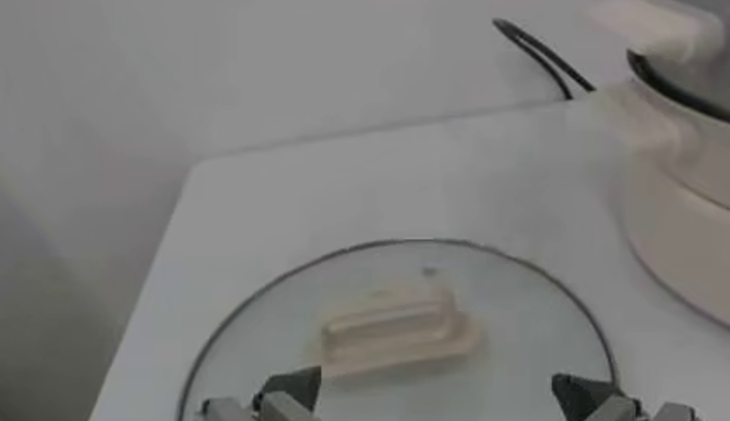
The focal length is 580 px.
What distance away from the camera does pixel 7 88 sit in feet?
1.965

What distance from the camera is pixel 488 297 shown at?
401 mm

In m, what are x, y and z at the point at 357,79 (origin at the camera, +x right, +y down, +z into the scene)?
(-0.007, -0.138, 0.627)

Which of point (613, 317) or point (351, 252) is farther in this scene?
point (351, 252)

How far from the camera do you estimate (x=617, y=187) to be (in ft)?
1.644

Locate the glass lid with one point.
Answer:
(268, 357)

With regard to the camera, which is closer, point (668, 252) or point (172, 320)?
point (668, 252)

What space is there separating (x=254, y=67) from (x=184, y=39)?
70 mm

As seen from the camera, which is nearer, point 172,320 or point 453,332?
point 453,332

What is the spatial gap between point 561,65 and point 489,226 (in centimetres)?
24.5

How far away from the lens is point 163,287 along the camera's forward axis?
47.0 cm

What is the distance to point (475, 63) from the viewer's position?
629 mm

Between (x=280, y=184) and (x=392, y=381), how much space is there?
0.287m

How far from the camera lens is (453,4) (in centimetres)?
59.6

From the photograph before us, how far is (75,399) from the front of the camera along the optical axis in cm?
80.6

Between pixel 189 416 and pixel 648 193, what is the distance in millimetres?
327

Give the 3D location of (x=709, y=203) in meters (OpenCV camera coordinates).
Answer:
(0.203, -0.004, 0.325)

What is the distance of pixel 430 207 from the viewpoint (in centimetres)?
51.3
